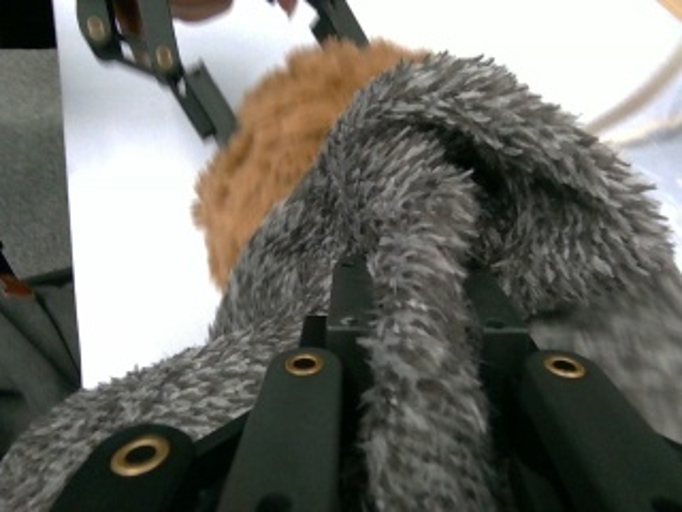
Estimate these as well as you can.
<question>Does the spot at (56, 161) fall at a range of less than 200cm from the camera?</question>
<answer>yes</answer>
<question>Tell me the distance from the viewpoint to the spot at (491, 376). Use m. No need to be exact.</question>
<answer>roughly 0.08m</answer>
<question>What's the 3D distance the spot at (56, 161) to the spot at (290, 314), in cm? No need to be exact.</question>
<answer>roughly 129cm</answer>
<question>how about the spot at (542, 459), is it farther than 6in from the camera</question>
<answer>no</answer>
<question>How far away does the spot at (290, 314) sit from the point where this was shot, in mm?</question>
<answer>roughly 107mm</answer>
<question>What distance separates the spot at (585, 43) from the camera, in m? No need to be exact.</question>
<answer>roughly 0.37m</answer>
